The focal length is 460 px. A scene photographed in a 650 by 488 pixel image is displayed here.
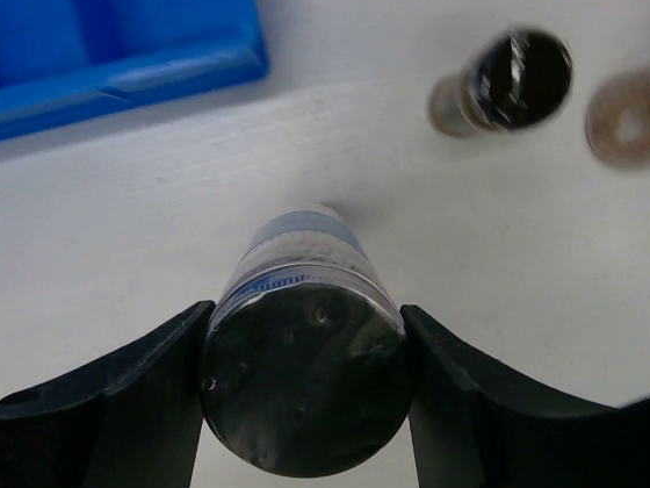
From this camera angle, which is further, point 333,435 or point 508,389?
point 333,435

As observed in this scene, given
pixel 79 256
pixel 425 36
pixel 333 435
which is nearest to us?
pixel 333 435

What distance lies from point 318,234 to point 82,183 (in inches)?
8.25

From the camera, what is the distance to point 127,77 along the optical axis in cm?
20.8

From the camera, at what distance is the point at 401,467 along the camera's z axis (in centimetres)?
33.0

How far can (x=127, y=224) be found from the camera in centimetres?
30.3

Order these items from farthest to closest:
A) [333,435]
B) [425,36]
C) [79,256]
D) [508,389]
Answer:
[79,256] > [425,36] > [333,435] > [508,389]

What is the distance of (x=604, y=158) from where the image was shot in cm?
29.3

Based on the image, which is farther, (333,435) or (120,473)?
(333,435)

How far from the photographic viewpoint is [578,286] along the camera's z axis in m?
0.308

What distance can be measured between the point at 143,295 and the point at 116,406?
0.251 meters

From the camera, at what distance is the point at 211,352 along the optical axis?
0.109 meters

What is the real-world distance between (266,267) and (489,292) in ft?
0.749

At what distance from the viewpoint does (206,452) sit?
1.078 feet

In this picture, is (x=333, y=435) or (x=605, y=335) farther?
(x=605, y=335)

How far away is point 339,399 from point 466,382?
1.56 inches

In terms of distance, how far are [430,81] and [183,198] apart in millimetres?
175

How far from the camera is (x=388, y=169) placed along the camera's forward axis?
29.6 cm

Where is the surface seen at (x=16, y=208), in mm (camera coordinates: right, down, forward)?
(-206, -24, 301)

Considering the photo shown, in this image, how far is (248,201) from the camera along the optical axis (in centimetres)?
30.0

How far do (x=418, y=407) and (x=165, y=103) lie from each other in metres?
0.252

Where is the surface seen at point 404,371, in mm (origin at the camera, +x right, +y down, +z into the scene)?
(20, 32, 113)

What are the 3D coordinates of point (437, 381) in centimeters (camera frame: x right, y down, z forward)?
(2.4, 3.0, 9.7)
